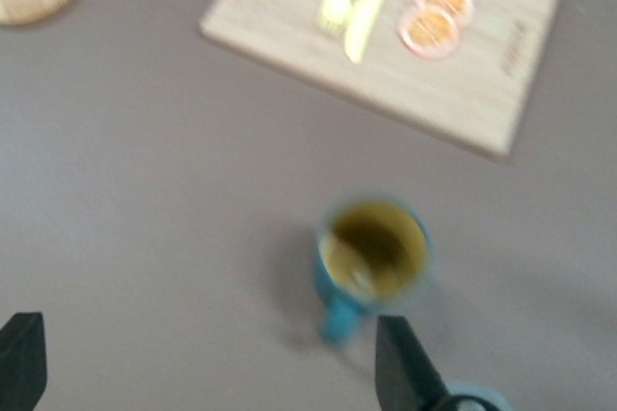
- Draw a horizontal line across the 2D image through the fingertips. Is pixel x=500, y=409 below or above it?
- Below.
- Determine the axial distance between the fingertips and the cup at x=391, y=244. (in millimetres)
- About 277 mm.
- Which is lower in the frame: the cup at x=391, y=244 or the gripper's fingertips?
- The gripper's fingertips.
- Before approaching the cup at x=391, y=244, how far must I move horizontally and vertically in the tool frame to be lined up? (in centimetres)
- Right by 12.5 cm, down by 5.0 cm.
